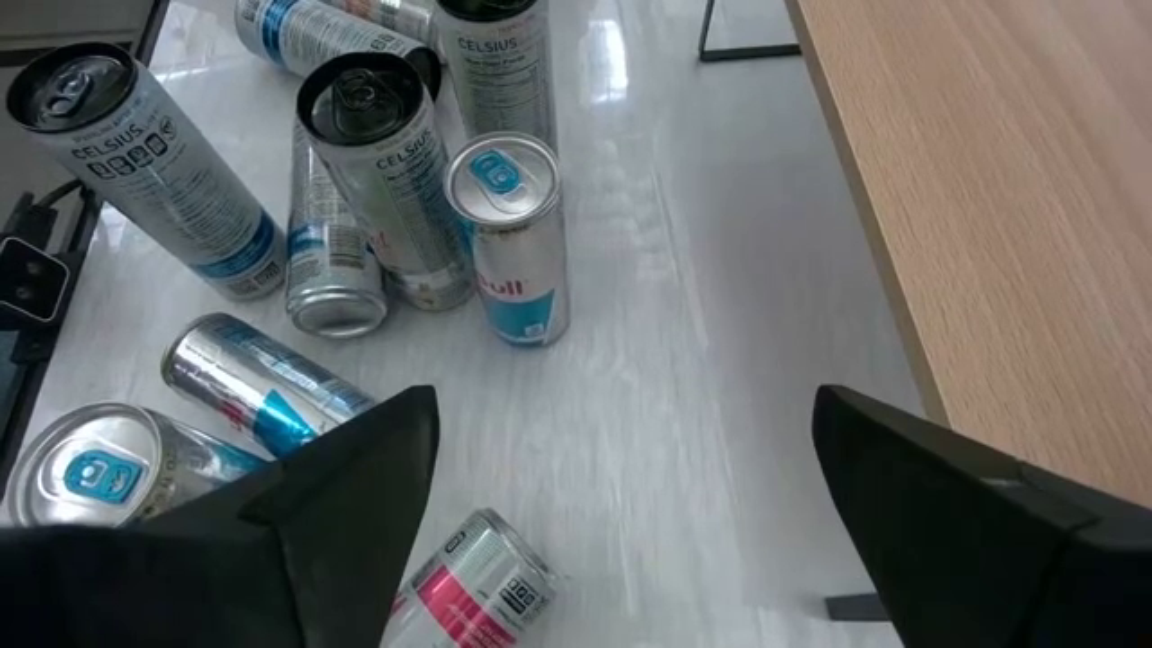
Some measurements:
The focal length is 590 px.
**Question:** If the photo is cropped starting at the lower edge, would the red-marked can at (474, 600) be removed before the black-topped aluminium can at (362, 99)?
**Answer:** yes

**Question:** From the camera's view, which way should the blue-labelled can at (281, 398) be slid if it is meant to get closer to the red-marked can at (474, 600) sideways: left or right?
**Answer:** right

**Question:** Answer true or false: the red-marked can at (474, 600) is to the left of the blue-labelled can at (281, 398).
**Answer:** false

